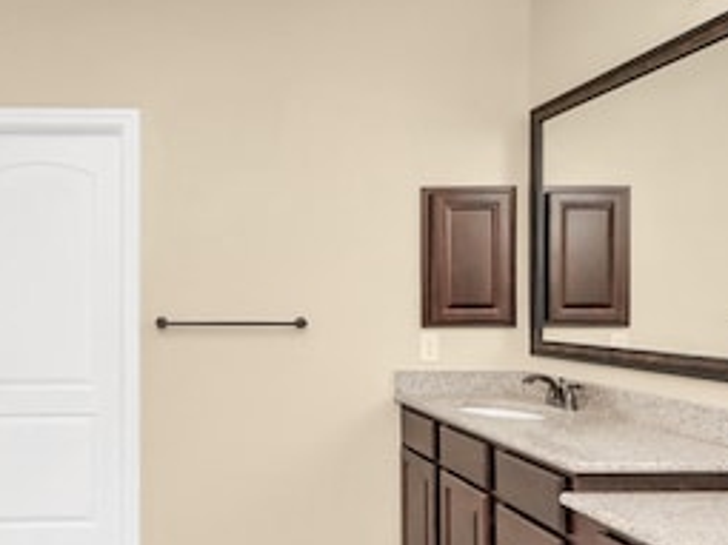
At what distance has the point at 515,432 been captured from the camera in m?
2.59

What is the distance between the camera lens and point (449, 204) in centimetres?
347

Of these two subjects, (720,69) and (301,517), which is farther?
(301,517)

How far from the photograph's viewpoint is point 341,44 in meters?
3.40

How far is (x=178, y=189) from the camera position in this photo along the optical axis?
320cm

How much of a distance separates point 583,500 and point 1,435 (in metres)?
2.29

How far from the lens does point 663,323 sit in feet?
8.97

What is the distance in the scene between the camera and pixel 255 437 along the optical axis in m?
3.26

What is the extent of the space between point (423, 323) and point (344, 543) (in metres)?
0.98

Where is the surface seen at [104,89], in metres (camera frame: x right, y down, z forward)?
(-1.08, -0.76, 3.13)

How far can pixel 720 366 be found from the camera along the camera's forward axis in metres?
2.46

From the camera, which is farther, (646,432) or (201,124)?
(201,124)

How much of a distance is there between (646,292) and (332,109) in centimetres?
139

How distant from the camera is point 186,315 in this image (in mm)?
3191

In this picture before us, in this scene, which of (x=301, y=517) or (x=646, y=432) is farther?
(x=301, y=517)

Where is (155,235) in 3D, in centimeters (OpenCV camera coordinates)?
(-87, -15, 317)

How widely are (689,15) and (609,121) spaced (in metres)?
0.45

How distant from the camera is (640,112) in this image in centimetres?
286

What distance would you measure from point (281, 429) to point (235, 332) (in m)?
0.45

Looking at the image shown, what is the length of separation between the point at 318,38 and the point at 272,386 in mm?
1472

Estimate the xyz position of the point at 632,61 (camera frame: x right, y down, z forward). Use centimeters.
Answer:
(83, -69, 288)
